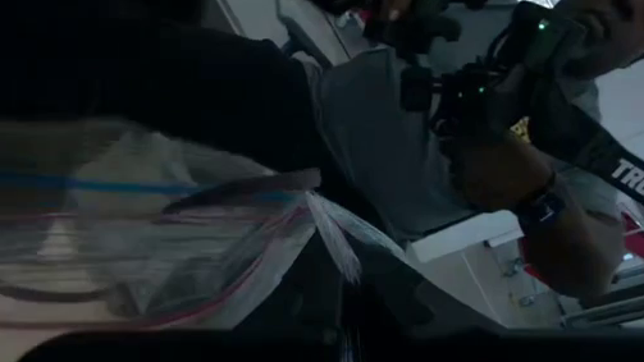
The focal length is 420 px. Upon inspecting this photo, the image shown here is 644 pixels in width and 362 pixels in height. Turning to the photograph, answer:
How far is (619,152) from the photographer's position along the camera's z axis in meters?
0.42

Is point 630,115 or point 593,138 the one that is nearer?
point 593,138

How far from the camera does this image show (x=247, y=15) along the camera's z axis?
267.9 cm

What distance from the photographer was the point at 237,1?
265.0cm

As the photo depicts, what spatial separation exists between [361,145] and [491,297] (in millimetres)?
3284

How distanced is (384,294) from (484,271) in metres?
4.03

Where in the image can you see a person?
(496, 128)

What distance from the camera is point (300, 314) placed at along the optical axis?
62 millimetres

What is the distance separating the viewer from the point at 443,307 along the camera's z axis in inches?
2.59

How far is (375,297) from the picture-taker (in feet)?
0.23

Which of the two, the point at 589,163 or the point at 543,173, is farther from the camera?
the point at 543,173

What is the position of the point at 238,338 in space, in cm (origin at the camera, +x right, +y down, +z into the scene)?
(-0.7, 1.3, 3.5)

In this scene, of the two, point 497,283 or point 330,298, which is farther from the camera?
point 497,283

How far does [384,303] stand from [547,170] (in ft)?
1.55

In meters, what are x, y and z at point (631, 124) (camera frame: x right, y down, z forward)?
(1.985, -0.362, 2.701)

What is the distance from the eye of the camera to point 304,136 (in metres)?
0.72

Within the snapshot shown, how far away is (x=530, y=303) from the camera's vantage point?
4.37m

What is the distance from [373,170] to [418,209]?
0.12 meters
